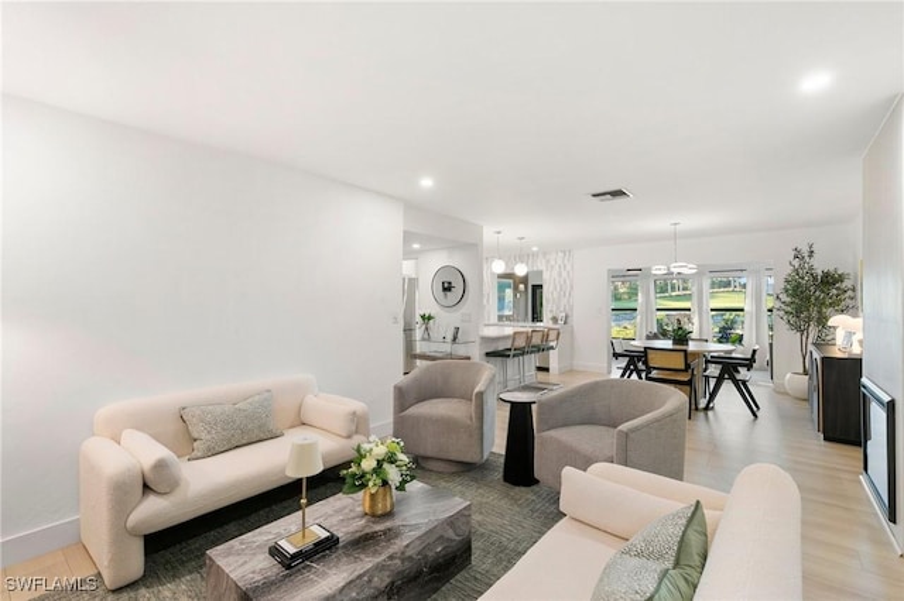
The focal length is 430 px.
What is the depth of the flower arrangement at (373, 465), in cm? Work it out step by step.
Opposite edges: (340, 474), (414, 474)
True size ~ 34.3 cm
Size in pixels = 414 - 340 = 74 px
Depth = focal length * true size / size in pixels = 430 * 34.3 / 74 = 199.3 cm
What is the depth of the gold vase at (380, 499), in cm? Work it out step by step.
Opposite edges: (362, 501), (394, 501)
True size ~ 15.4 cm
Size in pixels = 394 - 362 = 32 px
Depth = focal length * true size / size in pixels = 430 * 15.4 / 32 = 206.9 cm
